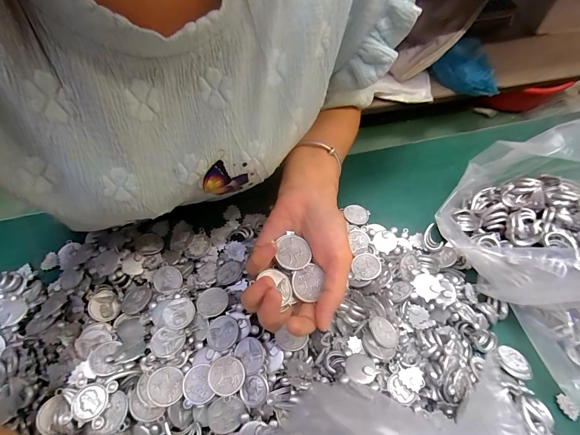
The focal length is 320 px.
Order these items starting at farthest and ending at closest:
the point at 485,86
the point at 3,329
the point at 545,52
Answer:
1. the point at 545,52
2. the point at 485,86
3. the point at 3,329

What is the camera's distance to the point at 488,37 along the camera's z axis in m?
1.349

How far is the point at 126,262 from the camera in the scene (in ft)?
1.099

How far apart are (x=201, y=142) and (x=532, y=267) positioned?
32.3cm

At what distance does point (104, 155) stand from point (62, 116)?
3.0 cm

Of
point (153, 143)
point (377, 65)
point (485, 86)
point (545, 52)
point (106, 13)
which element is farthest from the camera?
point (545, 52)

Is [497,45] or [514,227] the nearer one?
[514,227]

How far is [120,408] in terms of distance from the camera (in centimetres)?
24.2

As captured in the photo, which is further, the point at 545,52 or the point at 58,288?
the point at 545,52

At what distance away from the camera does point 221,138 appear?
0.742 feet

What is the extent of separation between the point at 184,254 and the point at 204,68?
206mm

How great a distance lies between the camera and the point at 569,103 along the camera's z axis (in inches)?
56.24

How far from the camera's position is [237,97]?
21.6 centimetres

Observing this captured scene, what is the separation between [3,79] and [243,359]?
0.801 ft

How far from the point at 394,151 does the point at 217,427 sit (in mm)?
370

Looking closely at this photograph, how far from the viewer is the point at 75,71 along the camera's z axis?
0.544ft

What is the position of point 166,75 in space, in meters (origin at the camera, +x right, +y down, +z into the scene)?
(-0.075, -0.086, 0.193)

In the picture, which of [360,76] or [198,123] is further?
[360,76]

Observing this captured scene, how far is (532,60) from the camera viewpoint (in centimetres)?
126.5

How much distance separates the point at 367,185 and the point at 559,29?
1426mm

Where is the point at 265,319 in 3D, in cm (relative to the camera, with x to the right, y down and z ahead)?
(-1.6, 6.9, 21.4)

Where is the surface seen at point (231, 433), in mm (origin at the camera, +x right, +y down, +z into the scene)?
(-47, 173, 255)

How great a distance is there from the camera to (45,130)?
0.574 ft
